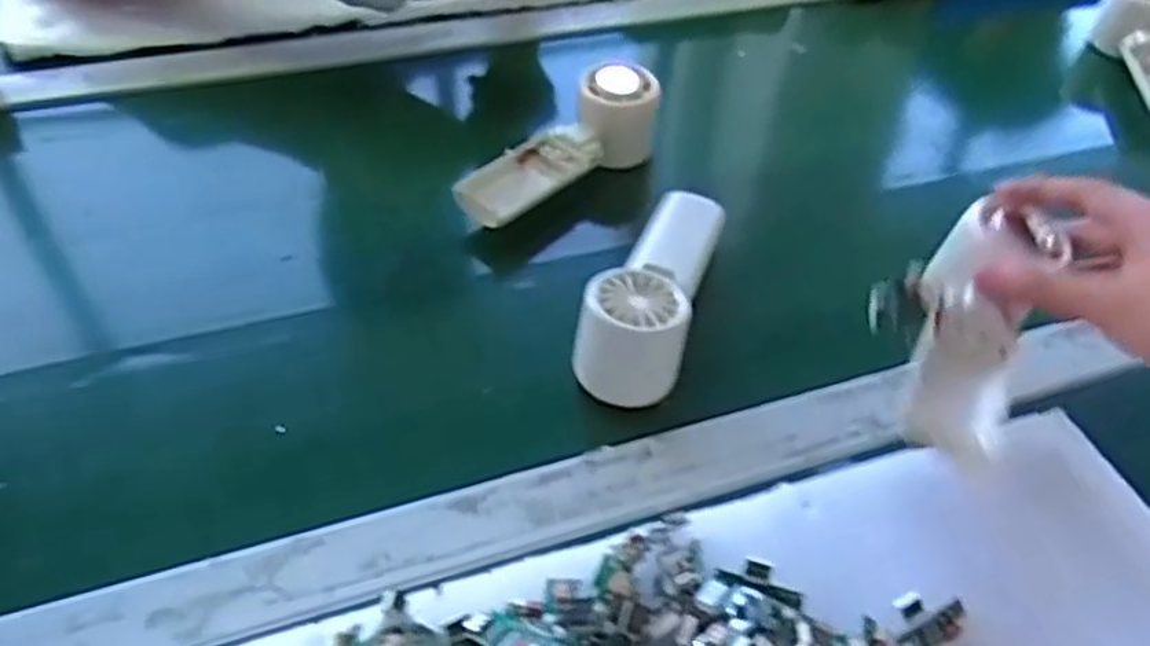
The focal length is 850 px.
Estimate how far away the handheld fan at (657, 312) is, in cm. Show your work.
Opposite edges: (675, 190), (610, 405)
Real size ≈ 13.1 cm
Size in the image = sqrt((675 - 610)^2 + (405 - 190)^2) = 225 px
Distance from the camera = focal length * real size / size in the image = 850 * 13.1 / 225 = 49.5 cm
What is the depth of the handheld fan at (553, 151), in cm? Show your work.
Opposite edges: (479, 227), (656, 77)
Real size ≈ 15.5 cm
Size in the image = sqrt((656 - 479)^2 + (227 - 77)^2) = 232 px
Distance from the camera = focal length * real size / size in the image = 850 * 15.5 / 232 = 56.8 cm
